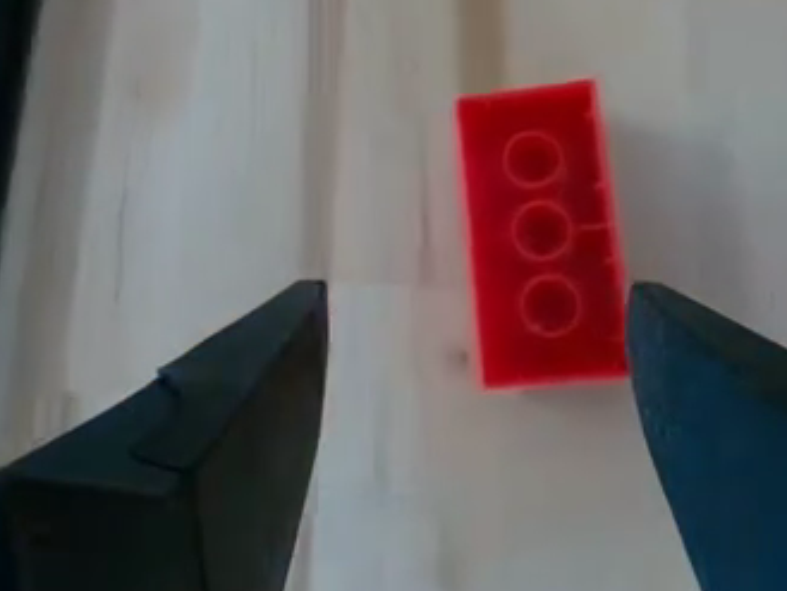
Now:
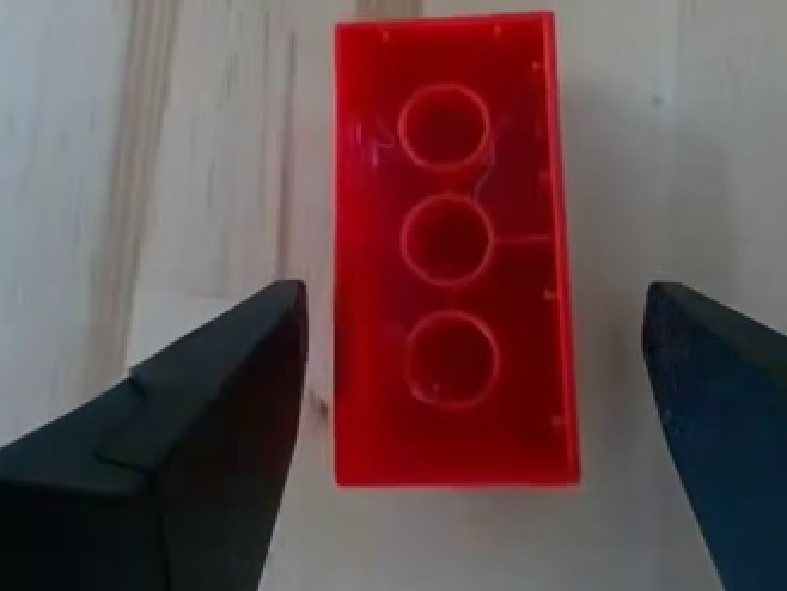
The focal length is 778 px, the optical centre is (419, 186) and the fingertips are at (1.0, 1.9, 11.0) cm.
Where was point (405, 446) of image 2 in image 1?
[525, 361]
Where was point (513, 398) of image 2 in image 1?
[590, 326]
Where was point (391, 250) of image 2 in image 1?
[505, 239]
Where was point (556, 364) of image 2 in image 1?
[617, 303]
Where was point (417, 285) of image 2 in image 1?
[524, 261]
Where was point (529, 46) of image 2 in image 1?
[582, 102]
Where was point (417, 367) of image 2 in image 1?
[528, 311]
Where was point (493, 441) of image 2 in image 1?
[580, 354]
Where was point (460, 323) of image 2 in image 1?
[554, 282]
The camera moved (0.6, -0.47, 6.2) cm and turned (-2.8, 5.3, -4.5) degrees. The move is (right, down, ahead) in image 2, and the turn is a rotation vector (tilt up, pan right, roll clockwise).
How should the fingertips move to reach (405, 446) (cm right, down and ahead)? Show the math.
Same point in image 1: (525, 361)
Lens distortion: small
With the camera's turn undone = (525, 361) rotated by (2.8, -5.3, 4.5) degrees = (439, 325)
Parallax in y = 325 - 446 = -121 px
Pixels from centre = 325 - 186 = 139 px
Depth = (focal length * move down - pixels from centre * move ahead) / parallax = (778 * (-0.47) - 139 * 6.2) / (-121) = (-365.66 - 861.8) / (-121) = -1227.46 / (-121) = 10.1 cm
Right of the camera = (x - centre x) * depth / focal length = (405 - 419) * 10.1 / 778 = -0.2 cm
Down from the camera = (y - centre y) * depth / focal length = (446 - 186) * 10.1 / 778 = 3.4 cm
Offset = (right, down, depth) - fingertips = (-0.2, 3.4, 10.1) - (1.0, 1.9, 11.0) = (-1.2, 1.5, -0.9) cm
Between the fingers? maybe
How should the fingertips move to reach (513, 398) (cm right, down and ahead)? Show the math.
Same point in image 1: (590, 326)
Lens distortion: small
With the camera's turn undone = (590, 326) rotated by (2.8, -5.3, 4.5) degrees = (505, 295)
Parallax in y = 295 - 398 = -103 px
Pixels from centre = 295 - 186 = 109 px
Depth = (focal length * move down - pixels from centre * move ahead) / parallax = (778 * (-0.47) - 109 * 6.2) / (-103) = (-365.66 - 675.8) / (-103) = -1041.46 / (-103) = 10.1 cm
Right of the camera = (x - centre x) * depth / focal length = (513 - 419) * 10.1 / 778 = 1.2 cm
Down from the camera = (y - centre y) * depth / focal length = (398 - 186) * 10.1 / 778 = 2.8 cm
Offset = (right, down, depth) - fingertips = (1.2, 2.8, 10.1) - (1.0, 1.9, 11.0) = (0.2, 0.9, -0.9) cm
Between the fingers? yes
